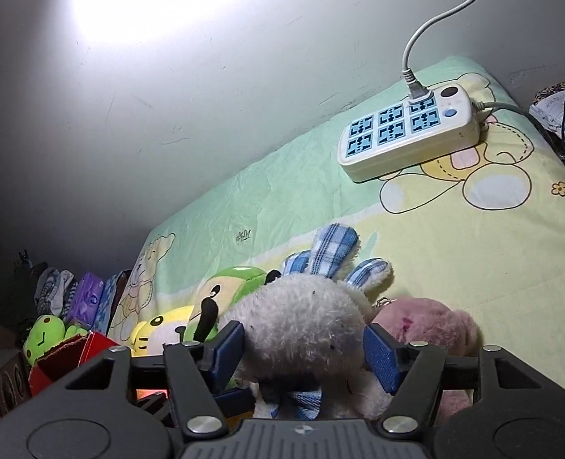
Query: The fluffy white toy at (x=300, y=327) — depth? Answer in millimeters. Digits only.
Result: 130
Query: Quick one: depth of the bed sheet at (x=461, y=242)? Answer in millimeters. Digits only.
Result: 247
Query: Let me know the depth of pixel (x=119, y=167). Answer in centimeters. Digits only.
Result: 66.8
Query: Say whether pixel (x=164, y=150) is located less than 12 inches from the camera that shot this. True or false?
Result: False.
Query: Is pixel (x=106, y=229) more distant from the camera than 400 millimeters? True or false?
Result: True.
